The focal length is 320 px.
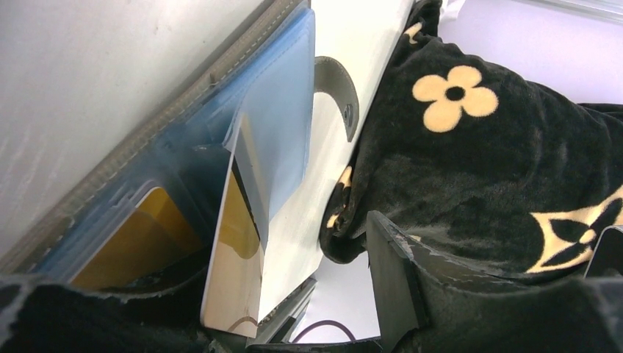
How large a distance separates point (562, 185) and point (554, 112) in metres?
0.10

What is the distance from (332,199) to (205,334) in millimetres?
339

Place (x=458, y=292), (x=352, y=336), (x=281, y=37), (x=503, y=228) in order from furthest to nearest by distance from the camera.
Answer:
(x=352, y=336)
(x=503, y=228)
(x=281, y=37)
(x=458, y=292)

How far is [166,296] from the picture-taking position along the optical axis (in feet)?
0.19

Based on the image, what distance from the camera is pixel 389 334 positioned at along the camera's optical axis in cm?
10.9

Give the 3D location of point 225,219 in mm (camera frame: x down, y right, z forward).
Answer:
(12, -25, 88)

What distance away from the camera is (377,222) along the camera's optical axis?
0.428ft

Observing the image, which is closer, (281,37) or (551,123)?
(281,37)

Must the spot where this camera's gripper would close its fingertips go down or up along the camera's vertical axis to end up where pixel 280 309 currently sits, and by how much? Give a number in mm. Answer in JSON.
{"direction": "down", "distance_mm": 161}

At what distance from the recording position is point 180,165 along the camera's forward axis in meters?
0.09

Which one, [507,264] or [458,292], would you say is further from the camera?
[507,264]

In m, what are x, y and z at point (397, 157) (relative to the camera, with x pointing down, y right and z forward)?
(-0.026, 0.109, 0.430)

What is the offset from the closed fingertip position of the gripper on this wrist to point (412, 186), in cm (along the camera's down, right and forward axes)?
(-0.6, 12.9, 27.3)

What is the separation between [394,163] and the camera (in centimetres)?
43.1

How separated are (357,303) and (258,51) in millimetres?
638

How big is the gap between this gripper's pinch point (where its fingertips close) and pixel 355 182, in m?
0.31

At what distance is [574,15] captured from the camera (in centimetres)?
69.4

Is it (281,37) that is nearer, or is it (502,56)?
(281,37)

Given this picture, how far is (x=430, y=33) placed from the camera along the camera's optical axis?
558 millimetres

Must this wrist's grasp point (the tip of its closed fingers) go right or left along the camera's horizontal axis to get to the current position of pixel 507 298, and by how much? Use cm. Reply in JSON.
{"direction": "right", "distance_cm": 2.8}

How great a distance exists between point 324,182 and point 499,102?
26.4 cm

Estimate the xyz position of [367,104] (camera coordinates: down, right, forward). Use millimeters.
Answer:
(-97, 68, 425)

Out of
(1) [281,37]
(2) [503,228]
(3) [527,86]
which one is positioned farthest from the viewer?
(3) [527,86]

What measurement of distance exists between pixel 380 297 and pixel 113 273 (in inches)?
3.57

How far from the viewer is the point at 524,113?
0.41m

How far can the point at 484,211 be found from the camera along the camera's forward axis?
1.325 ft

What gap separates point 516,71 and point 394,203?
53.3 centimetres
